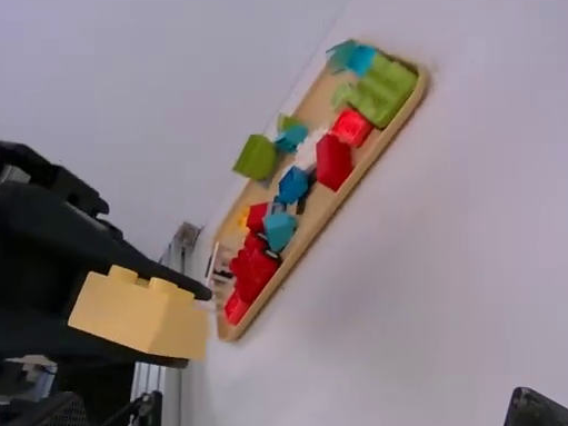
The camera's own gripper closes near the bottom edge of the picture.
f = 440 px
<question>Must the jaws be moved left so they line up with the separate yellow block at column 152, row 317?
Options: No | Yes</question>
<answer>Yes</answer>
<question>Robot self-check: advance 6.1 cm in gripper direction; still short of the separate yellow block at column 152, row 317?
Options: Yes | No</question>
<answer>No</answer>
